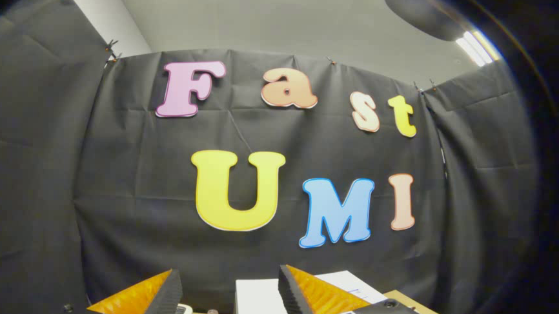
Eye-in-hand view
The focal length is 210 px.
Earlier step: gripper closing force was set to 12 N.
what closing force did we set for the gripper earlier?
12 N

Estimate the camera's range to the point near (261, 303). Roughly is fine. Write numbers in words.
Forty-four centimetres

Work out how far the spot at (57, 200) is from the camera's viewpoint. Roughly is fine. Write numbers in words.
Thirty-nine centimetres

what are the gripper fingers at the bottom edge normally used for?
Grasping and holding objects

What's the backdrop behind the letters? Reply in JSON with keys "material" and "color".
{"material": "fabric", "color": "black"}

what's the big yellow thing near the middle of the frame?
It's a yellow cutout of the letter U.

